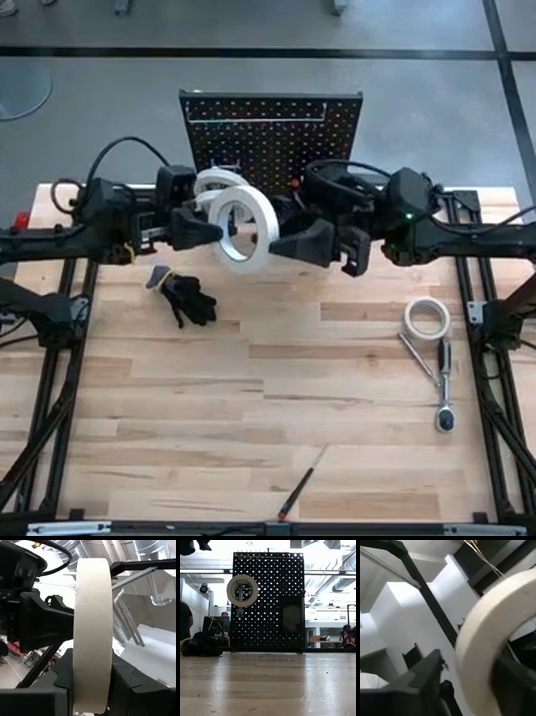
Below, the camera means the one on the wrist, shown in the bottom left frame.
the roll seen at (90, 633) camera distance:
0.08 meters
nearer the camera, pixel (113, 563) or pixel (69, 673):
pixel (69, 673)
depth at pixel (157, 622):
3.64 meters
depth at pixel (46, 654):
0.69 meters
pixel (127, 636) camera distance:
3.84 meters
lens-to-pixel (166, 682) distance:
3.12 meters
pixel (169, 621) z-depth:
3.37 meters
